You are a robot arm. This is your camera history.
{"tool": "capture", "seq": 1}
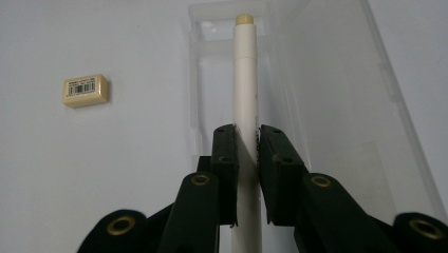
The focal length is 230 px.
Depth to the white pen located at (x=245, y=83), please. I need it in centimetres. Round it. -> 10
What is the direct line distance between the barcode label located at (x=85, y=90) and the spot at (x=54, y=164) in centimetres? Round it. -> 7
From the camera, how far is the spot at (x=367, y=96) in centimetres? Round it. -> 19
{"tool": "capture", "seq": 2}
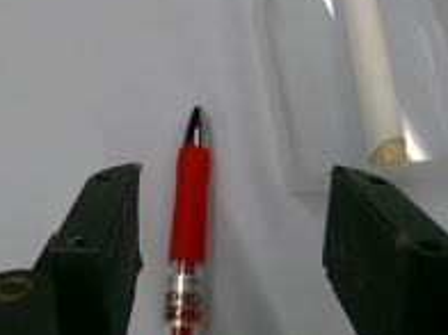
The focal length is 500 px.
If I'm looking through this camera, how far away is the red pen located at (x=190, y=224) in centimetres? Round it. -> 16
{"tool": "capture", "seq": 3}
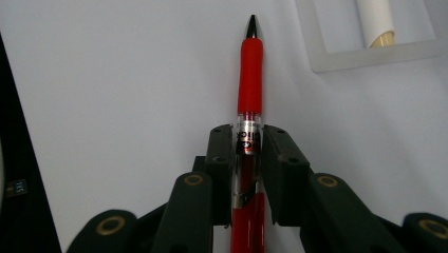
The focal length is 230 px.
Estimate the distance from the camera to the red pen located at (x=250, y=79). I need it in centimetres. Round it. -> 11
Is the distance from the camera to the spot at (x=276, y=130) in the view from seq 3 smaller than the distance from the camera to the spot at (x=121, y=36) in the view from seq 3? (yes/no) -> yes
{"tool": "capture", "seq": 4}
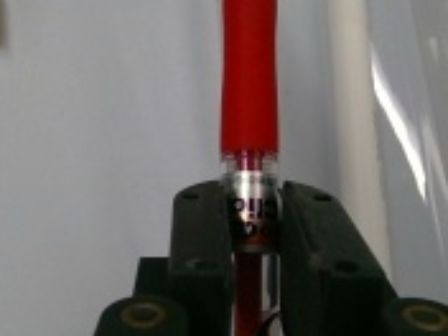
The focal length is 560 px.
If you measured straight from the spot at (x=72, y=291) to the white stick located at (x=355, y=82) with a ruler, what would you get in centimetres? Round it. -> 11
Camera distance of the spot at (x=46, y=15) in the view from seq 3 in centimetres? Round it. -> 14
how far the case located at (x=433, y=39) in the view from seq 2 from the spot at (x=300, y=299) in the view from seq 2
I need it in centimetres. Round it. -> 11
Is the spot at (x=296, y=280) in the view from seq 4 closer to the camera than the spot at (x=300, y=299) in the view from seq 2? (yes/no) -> yes
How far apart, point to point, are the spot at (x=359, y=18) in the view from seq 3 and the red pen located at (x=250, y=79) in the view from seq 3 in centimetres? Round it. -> 7
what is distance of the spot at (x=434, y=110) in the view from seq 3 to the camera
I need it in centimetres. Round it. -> 11
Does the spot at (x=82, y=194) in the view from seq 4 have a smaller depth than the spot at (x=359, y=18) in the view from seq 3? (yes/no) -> no
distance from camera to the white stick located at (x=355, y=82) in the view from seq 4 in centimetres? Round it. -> 18
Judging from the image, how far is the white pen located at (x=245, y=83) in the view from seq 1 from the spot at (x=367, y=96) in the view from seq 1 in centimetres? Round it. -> 14
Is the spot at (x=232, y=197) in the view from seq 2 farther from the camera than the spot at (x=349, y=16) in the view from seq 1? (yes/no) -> no
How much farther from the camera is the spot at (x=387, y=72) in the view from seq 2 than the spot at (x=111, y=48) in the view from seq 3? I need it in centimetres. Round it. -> 5
